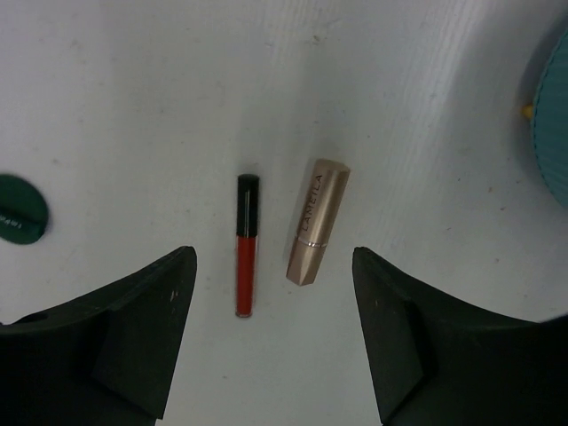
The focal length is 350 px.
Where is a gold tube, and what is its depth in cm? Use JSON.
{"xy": [318, 222], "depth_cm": 20.5}
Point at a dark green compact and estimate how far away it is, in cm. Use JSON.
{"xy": [18, 209], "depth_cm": 23.1}
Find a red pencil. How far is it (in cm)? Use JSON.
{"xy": [246, 257], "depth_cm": 22.7}
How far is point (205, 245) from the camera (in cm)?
23.8
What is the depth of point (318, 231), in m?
0.207
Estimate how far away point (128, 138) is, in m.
0.213
